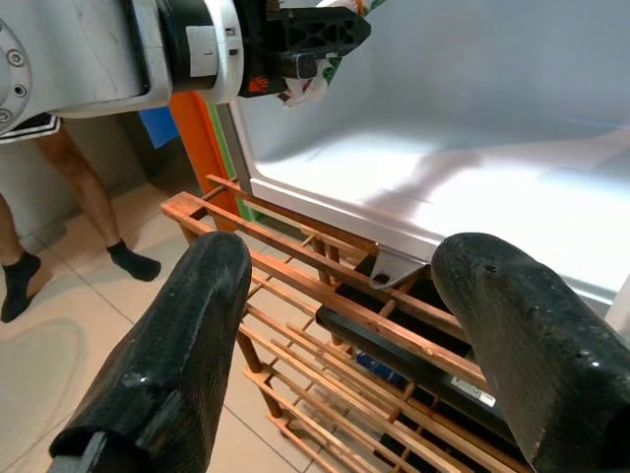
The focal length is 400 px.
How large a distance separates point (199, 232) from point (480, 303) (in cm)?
38.5

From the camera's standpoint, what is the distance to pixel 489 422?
0.370 meters

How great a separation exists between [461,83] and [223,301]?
42.4 centimetres

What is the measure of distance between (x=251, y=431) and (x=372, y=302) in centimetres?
67.4

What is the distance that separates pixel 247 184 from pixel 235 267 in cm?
36.5

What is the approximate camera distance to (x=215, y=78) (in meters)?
0.209

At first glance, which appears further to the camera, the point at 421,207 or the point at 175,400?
the point at 421,207

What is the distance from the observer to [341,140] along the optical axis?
445 mm

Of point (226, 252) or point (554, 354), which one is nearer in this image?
point (554, 354)

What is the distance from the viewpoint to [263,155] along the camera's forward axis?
420 millimetres

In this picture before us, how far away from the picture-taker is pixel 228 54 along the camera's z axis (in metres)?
0.199

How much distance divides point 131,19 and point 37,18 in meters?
0.036

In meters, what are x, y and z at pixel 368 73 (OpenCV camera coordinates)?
(0.060, -0.193, 0.481)

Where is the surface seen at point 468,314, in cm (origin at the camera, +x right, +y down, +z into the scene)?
(3.4, 1.9, 8.9)

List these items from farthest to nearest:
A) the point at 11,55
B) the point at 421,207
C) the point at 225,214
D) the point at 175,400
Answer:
the point at 225,214 → the point at 421,207 → the point at 11,55 → the point at 175,400

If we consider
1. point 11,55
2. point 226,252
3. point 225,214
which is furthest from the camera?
point 225,214

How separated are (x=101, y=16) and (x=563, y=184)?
1.091 ft

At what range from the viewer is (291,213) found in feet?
1.405

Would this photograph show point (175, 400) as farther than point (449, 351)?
No

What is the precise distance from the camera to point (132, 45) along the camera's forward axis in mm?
170

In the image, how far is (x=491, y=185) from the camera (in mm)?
335

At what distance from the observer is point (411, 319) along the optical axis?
0.316 meters

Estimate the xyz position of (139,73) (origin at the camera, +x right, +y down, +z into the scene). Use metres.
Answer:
(-0.082, -0.072, 0.178)
